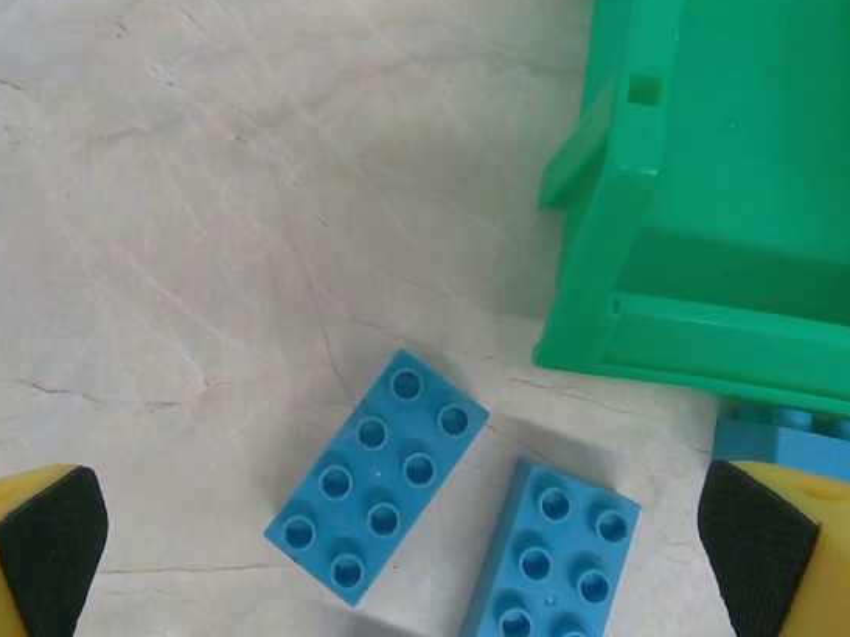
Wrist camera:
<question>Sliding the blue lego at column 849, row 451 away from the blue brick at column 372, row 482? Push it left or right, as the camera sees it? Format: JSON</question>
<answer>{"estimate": "right"}</answer>
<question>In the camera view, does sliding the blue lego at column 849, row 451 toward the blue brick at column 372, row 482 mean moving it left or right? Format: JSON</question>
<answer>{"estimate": "left"}</answer>
